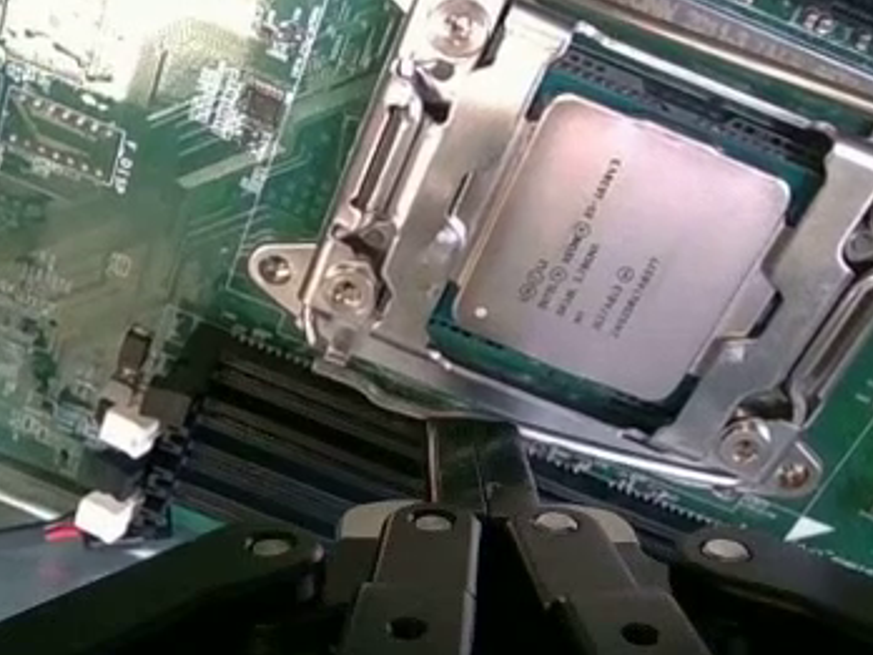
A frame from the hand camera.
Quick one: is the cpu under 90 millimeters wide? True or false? True
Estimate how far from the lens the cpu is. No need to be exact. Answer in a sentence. It's roughly 146 millimeters from the lens.
